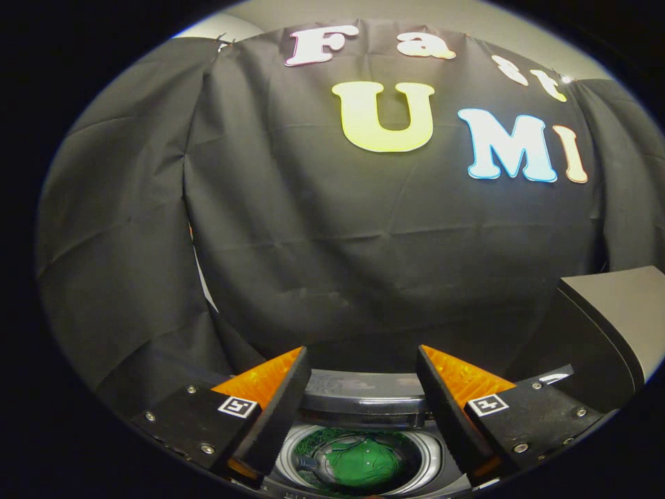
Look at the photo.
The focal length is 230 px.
Who is nearer to the camera, the surface at (314, 333) or the surface at (191, 360)?
[a] the surface at (191, 360)
[b] the surface at (314, 333)
a
Which is nearest the camera out of the surface at (545, 265) and the surface at (509, 348)?
[a] the surface at (509, 348)
[b] the surface at (545, 265)
b
Can you tell how far the surface at (530, 269) is from the camera?
[a] 59cm
[b] 29cm
[c] 41cm
[d] 20cm
a
is the surface at (349, 287) closer than 200cm to the camera
[a] No
[b] Yes
b
How far back from the lens is the surface at (455, 242)?
[a] 29cm
[b] 64cm
b
